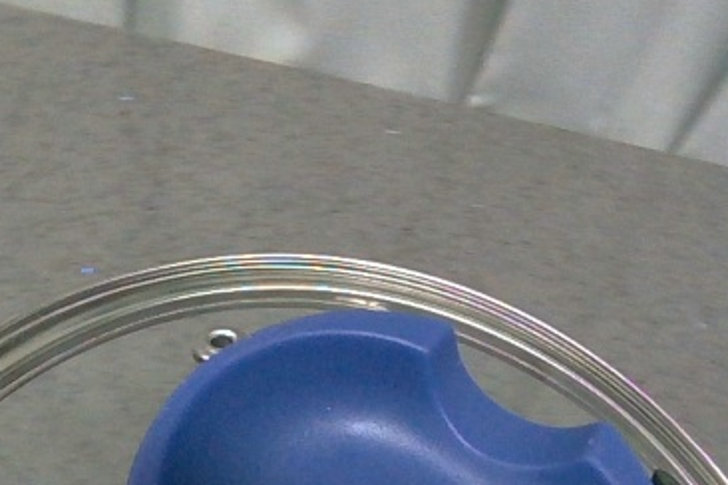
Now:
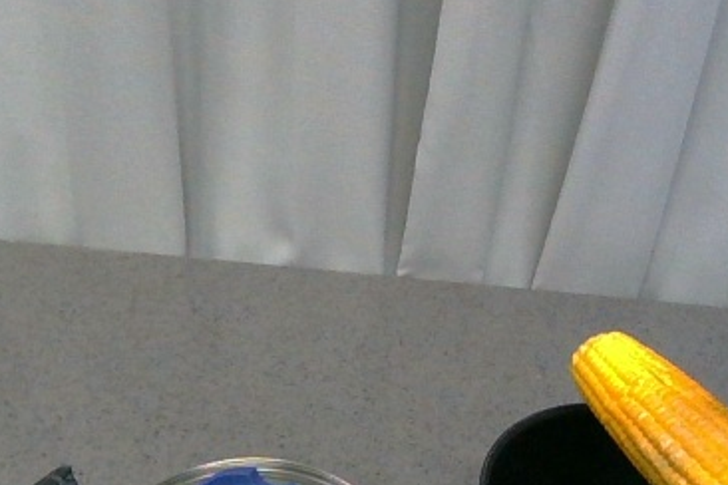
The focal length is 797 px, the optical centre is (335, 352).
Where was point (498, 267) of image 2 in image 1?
[631, 117]
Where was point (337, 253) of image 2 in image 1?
[376, 55]
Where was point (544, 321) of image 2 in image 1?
[701, 214]
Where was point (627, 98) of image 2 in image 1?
out of view
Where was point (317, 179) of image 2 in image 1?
out of view
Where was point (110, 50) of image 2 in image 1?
out of view
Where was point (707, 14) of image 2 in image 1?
out of view
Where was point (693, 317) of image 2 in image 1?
out of view
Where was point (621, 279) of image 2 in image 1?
out of view
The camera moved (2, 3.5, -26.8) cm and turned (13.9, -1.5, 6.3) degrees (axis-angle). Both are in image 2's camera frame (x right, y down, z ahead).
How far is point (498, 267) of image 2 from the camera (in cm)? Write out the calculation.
In image 1: (631, 117)
Lens distortion: small
Without the rotation = (631, 117) rotated by (-13.9, 1.5, -6.3) degrees = (625, 285)
Parallax in x = 625 - 498 = 127 px
Pixels from centre = 625 - 335 = 290 px
Depth = (focal length * move right - pixels from centre * move ahead) / parallax = (797 * 2 - 290 * (-26.8)) / 127 = (1594 - (-7772)) / 127 = 9366 / 127 = 73.7 cm
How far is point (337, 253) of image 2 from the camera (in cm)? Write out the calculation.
In image 1: (376, 55)
Lens distortion: small
Without the rotation = (376, 55) rotated by (-13.9, 1.5, -6.3) degrees = (373, 256)
Parallax in x = 373 - 337 = 36 px
Pixels from centre = 373 - 335 = 38 px
Depth = (focal length * move right - pixels from centre * move ahead) / parallax = (797 * 2 - 38 * (-26.8)) / 36 = (1594 - (-1018.4)) / 36 = 2612.4 / 36 = 72.6 cm
